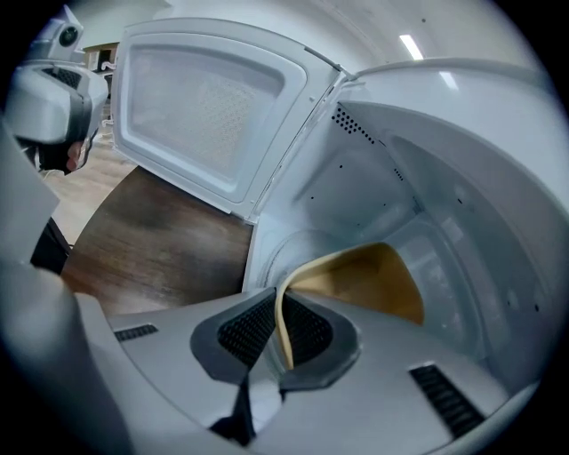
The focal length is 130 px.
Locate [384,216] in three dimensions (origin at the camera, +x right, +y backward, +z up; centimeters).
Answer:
(20.2, -23.1, 1.5)

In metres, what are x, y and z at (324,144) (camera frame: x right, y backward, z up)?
(0.046, -0.132, 0.088)

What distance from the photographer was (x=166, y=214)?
168 mm

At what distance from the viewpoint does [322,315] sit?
0.07m

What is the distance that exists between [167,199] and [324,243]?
0.938 feet

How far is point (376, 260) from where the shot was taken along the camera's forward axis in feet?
0.52

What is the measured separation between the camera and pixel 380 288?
0.15 meters

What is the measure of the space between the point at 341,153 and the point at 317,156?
0.100 feet

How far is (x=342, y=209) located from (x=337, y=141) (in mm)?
124

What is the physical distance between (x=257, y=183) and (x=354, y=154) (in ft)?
0.43

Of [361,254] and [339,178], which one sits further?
[339,178]

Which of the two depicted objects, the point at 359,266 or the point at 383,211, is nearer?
the point at 359,266

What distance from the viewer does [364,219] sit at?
242mm

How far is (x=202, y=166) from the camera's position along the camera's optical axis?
0.18 metres

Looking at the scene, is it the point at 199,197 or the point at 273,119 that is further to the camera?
the point at 199,197

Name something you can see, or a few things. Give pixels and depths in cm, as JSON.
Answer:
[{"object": "tan container", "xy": [374, 279], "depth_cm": 15.4}]

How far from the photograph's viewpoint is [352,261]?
152mm

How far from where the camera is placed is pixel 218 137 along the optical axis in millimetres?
148
